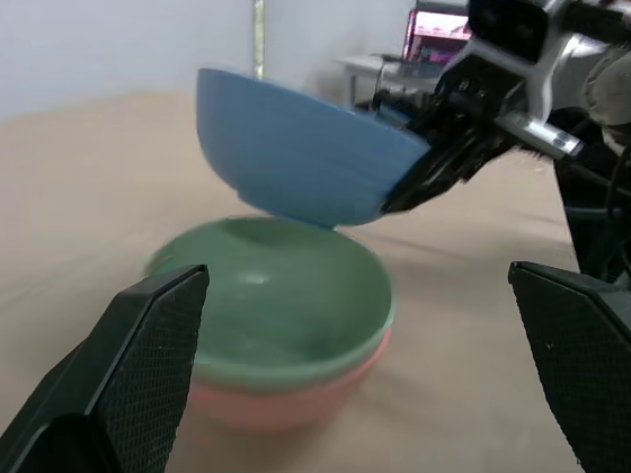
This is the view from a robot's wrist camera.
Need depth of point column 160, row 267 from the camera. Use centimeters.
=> That's 25.5 cm.
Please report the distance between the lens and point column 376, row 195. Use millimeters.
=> Point column 376, row 195 sits about 243 mm away.
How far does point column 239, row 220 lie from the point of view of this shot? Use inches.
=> 11.5 in or so.
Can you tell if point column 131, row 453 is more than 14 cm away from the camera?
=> no
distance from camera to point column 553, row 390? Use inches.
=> Around 3.3 in.
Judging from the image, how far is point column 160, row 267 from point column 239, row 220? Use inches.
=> About 2.4 in.
